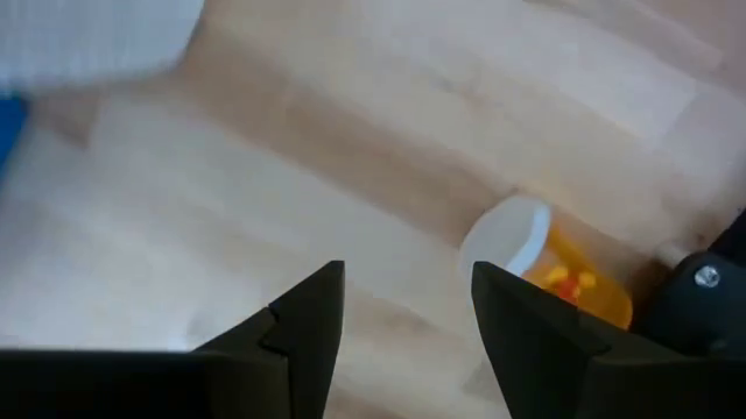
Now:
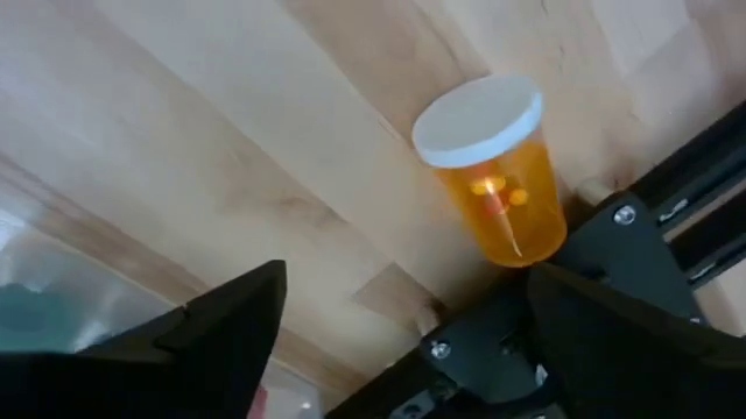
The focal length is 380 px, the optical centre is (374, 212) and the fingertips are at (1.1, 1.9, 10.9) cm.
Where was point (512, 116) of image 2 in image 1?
[526, 234]
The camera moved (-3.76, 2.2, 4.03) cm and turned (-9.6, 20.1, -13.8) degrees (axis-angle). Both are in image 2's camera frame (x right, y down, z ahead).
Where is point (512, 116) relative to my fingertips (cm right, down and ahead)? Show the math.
Same point in image 1: (526, 234)
Lens distortion: small
Corrected for the turn = (526, 234) rotated by (9.6, -20.1, 13.8) degrees = (385, 189)
Parallax in x = 385 - 512 = -127 px
Pixels from centre = 385 - 374 = 11 px
Depth = (focal length × move right - pixels from centre × move ahead) / parallax = (380 × (-3.76) - 11 × 4.03) / (-127) = (-1428.8 - 44.33) / (-127) = -1473.13 / (-127) = 11.6 cm
Right of the camera = (x - centre x) × depth / focal length = (512 - 374) × 11.6 / 380 = 4.2 cm
Down from the camera = (y - centre y) × depth / focal length = (116 - 212) × 11.6 / 380 = -2.9 cm
Offset = (right, down, depth) - fingertips = (4.2, -2.9, 11.6) - (1.1, 1.9, 10.9) = (3.1, -4.8, 0.7) cm
Is that point where the fingertips would close? no
